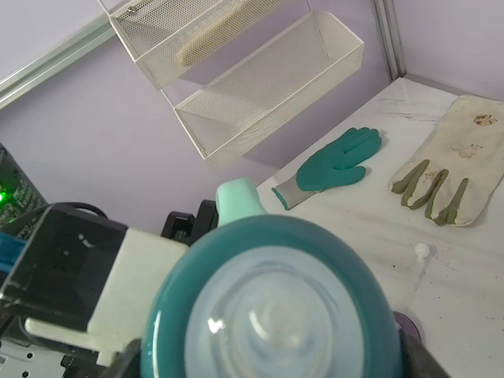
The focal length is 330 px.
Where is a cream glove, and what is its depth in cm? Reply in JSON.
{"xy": [451, 175], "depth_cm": 52.1}
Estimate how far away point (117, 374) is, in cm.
7.9
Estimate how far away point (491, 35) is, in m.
0.554
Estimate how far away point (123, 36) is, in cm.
48.6
